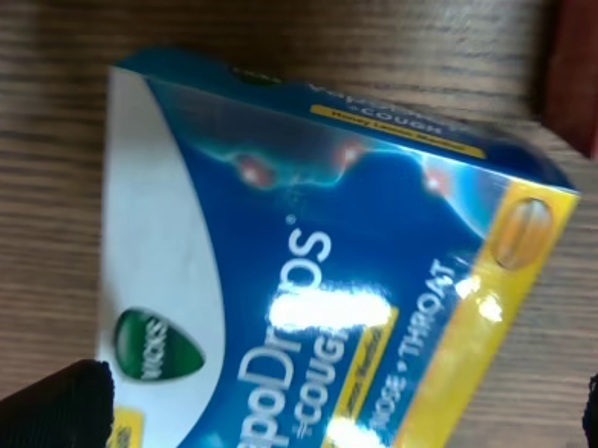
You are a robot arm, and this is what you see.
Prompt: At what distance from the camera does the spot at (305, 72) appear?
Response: 10.2 cm

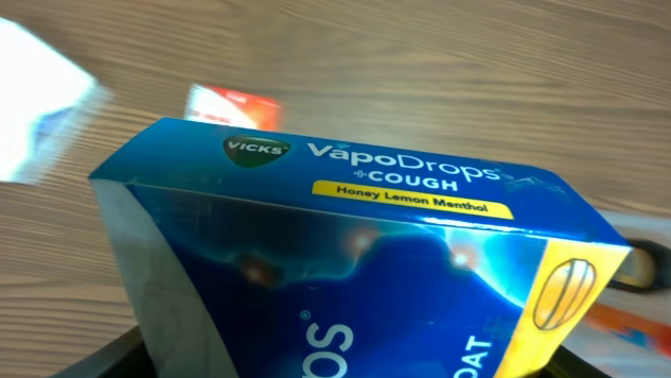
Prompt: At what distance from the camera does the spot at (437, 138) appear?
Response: 36.1 cm

